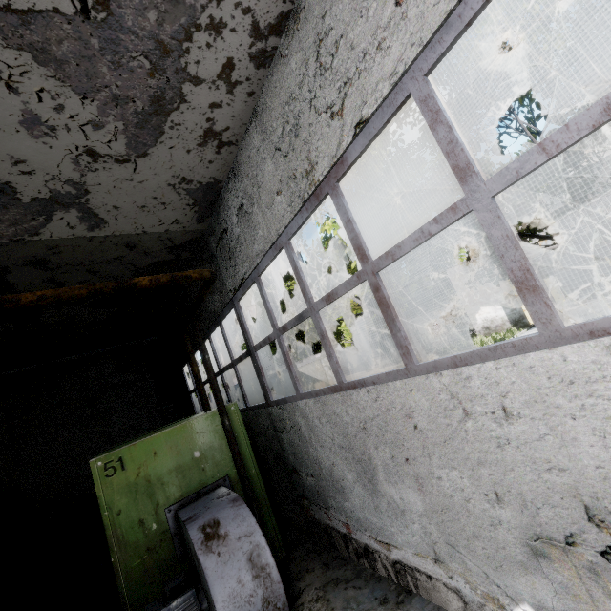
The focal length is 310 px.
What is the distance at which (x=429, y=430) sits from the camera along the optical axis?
3.16m

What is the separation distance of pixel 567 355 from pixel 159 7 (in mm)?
4733

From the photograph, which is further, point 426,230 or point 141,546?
point 141,546

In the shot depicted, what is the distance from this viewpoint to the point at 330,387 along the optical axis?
4.49 m

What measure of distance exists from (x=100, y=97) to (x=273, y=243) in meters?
2.75

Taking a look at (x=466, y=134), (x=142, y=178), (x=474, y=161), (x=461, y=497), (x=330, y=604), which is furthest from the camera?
(x=466, y=134)

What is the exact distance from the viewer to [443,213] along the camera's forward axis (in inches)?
103

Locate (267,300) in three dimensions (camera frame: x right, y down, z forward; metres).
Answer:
(-0.69, -0.10, 5.61)

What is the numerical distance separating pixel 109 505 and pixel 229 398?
4.79 meters

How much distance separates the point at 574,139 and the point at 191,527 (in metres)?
4.85

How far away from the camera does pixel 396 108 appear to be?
2.77 metres

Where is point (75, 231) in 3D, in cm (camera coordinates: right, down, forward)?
(-424, -137, 564)

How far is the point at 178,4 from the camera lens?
3.08m

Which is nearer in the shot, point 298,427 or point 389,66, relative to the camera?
point 389,66

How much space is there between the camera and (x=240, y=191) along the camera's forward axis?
5453 mm

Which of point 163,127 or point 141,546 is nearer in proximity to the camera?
point 141,546

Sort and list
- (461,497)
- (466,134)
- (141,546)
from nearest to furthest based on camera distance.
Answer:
(461,497)
(141,546)
(466,134)

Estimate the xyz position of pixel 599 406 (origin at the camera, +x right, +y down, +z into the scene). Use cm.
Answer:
(193, 66, 200)

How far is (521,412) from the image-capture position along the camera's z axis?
7.86ft

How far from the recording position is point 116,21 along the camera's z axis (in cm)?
303

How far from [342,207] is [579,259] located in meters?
44.0

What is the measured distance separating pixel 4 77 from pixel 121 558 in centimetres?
553

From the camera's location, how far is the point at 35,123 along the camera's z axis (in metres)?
3.64
